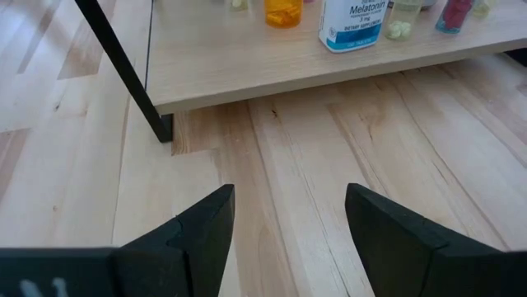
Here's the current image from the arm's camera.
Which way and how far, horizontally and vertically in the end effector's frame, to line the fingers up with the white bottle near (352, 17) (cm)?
Right by 5.5 centimeters / up by 7.9 centimeters.
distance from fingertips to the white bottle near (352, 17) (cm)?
17.4 centimeters.
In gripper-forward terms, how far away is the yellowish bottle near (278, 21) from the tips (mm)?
208 millimeters.
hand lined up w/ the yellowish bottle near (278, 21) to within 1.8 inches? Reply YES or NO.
NO.
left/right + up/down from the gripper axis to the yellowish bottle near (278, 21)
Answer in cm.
Left by 0.2 centimeters / up by 8.2 centimeters.
